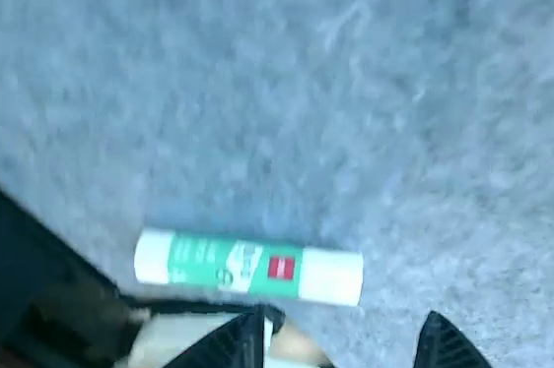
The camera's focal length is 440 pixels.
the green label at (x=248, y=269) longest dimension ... 4.9 cm
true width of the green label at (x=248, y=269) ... 1.8 cm
